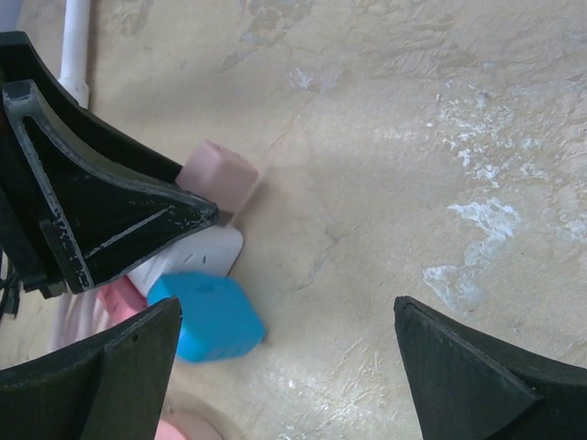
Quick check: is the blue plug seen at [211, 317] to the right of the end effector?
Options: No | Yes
No
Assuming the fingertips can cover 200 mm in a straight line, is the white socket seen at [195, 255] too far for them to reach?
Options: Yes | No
No
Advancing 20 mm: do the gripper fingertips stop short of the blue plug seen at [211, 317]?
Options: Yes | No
Yes
